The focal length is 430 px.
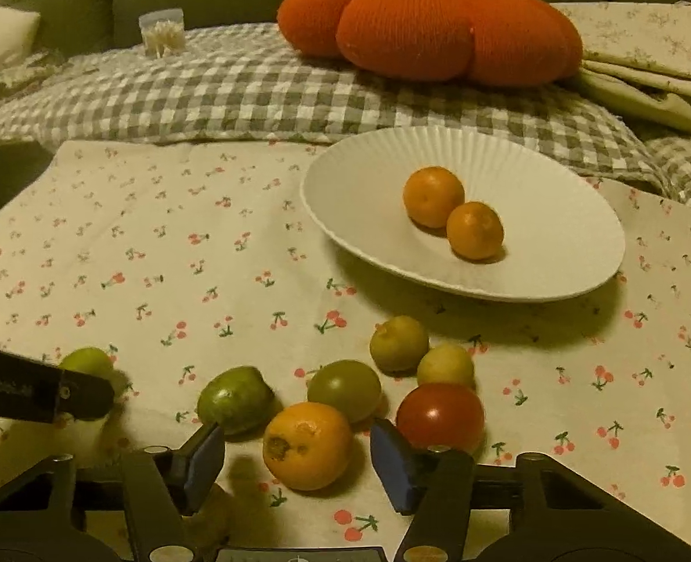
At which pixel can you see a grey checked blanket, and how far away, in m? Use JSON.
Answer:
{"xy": [212, 93], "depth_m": 0.419}

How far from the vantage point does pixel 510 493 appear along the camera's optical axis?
8.1 centimetres

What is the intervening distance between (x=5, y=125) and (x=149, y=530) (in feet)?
2.325

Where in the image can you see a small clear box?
[162, 31]

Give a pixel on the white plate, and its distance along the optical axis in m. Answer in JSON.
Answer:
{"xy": [333, 196], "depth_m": 0.274}

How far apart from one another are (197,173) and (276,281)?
18.8 cm

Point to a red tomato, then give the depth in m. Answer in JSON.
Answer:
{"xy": [440, 417], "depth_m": 0.156}

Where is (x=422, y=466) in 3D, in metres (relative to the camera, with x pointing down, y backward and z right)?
(0.043, -0.094, 0.019)

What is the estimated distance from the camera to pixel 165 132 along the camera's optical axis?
0.423 meters

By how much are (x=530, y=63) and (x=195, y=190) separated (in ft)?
1.100

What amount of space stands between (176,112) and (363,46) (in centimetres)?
20.9

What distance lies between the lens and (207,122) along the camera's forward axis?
41.2 cm

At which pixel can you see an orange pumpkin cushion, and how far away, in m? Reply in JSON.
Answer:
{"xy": [432, 28], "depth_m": 0.343}

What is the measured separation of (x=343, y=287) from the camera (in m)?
0.253

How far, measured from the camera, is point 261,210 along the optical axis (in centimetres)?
30.8

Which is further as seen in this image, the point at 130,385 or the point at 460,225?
the point at 460,225

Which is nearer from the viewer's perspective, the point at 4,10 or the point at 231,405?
the point at 231,405

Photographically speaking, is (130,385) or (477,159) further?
(477,159)

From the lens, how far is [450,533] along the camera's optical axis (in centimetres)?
6.1

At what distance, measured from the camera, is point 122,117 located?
429mm

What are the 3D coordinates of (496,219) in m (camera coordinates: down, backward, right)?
(-0.039, -0.256, 0.093)

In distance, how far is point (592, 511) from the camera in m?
0.061
